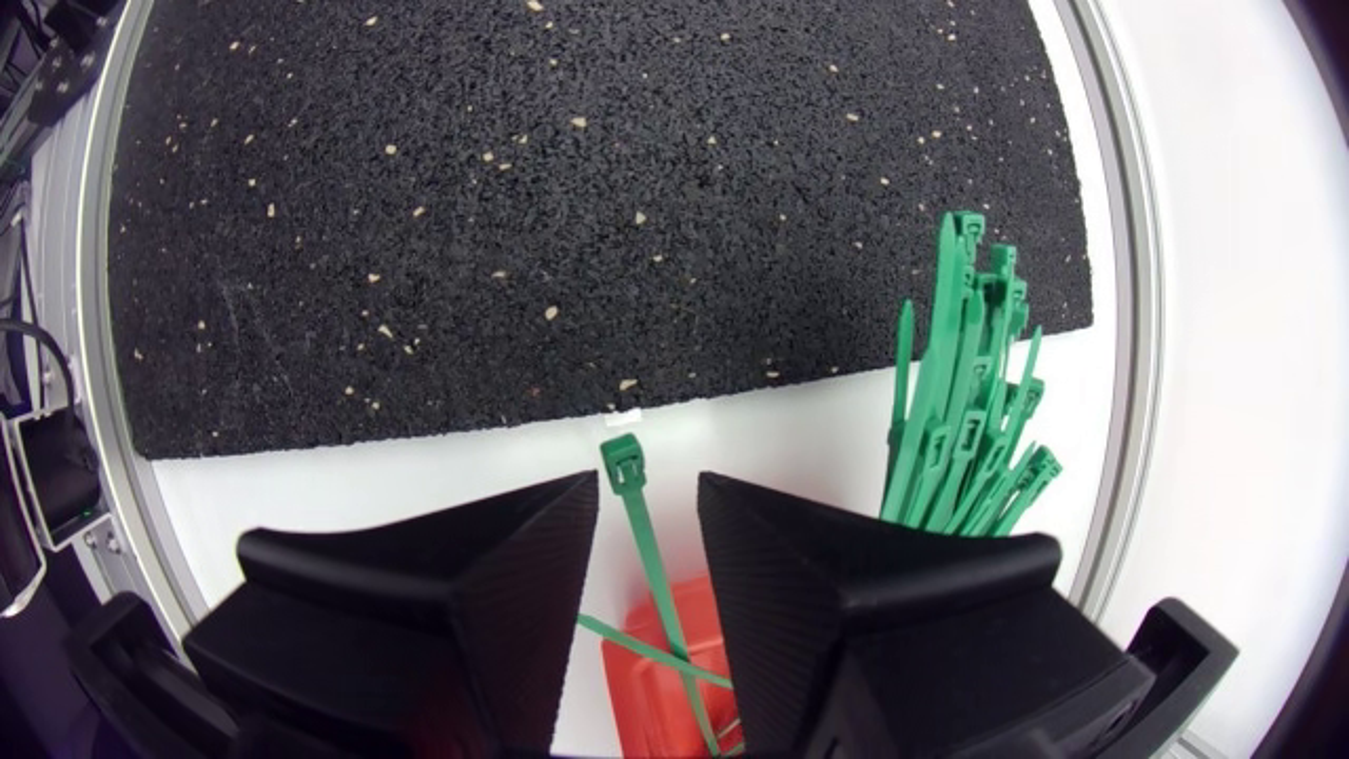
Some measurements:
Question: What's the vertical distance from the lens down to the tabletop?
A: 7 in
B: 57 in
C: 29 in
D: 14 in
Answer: A

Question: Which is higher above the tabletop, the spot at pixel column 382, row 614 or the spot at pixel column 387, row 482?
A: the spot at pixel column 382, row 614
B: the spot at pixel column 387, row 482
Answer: A

